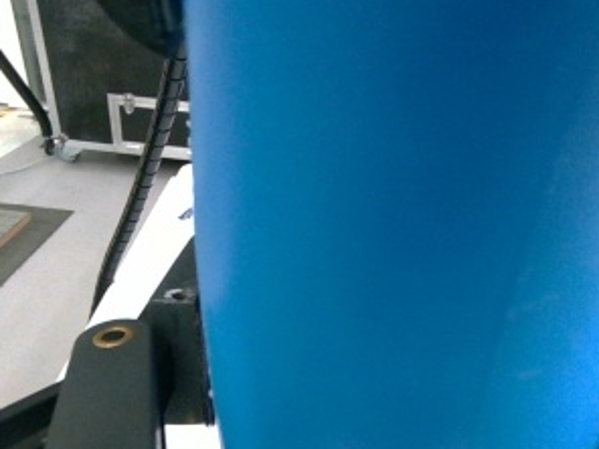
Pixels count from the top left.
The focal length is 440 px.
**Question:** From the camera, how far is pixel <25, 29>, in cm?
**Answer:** approx. 196.8cm

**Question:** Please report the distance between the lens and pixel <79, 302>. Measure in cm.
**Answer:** approx. 125.3cm

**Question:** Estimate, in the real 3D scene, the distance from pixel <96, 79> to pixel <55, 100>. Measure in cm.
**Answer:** approx. 21.2cm

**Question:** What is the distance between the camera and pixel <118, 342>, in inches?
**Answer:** approx. 3.1in

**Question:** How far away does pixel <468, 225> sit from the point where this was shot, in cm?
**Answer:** approx. 4.6cm

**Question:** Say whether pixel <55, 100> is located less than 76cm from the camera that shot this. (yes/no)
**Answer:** no

